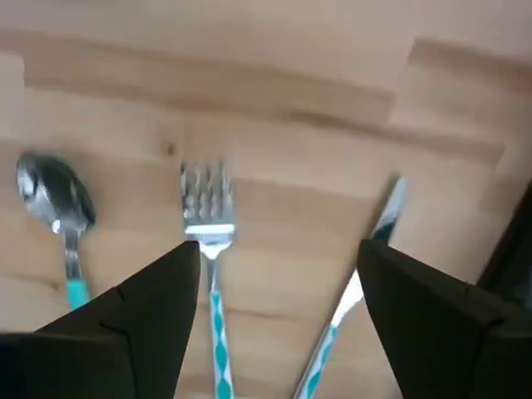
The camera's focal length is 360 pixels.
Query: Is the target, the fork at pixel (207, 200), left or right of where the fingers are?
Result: Left
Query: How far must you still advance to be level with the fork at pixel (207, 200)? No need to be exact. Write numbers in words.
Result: Ten centimetres
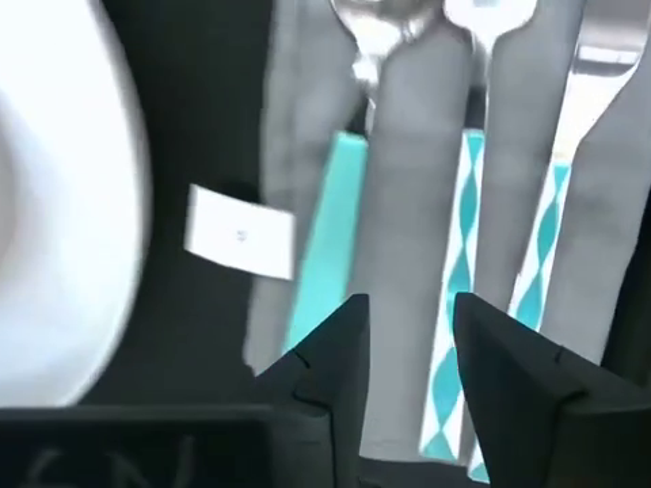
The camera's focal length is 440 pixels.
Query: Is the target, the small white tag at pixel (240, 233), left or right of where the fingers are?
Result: Left
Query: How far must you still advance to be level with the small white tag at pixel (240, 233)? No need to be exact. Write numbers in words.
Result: Five centimetres
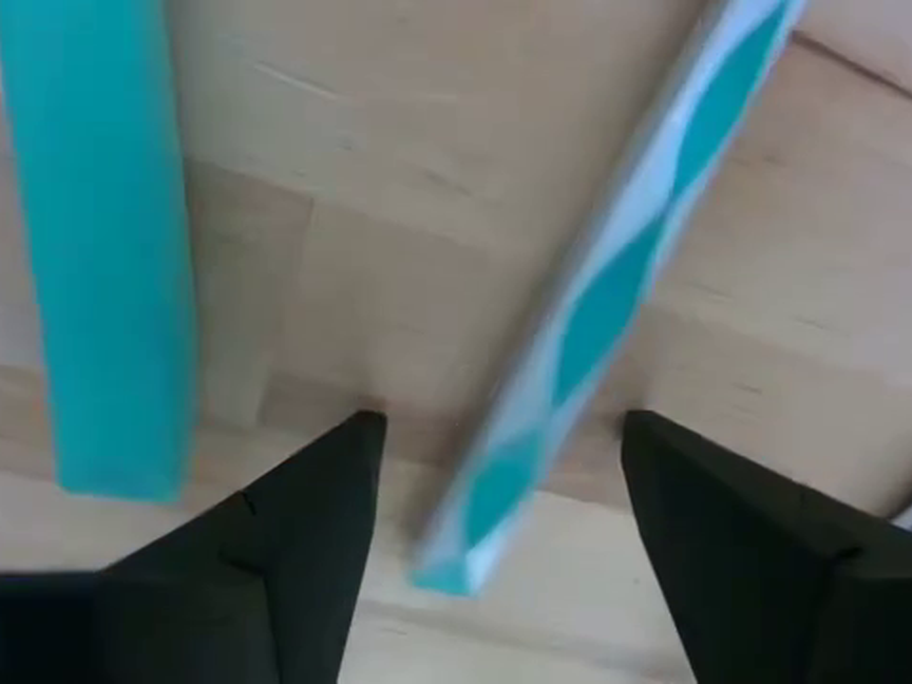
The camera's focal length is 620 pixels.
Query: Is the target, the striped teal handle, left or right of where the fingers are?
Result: Right
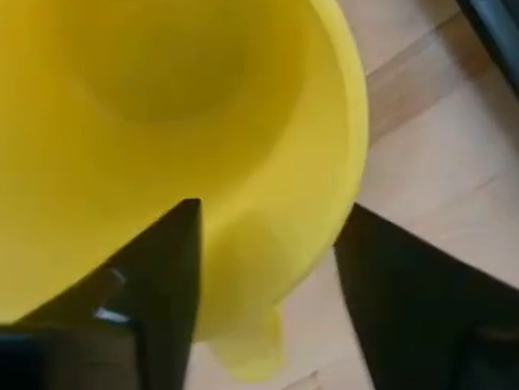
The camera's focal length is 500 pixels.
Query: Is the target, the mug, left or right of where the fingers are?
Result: Left
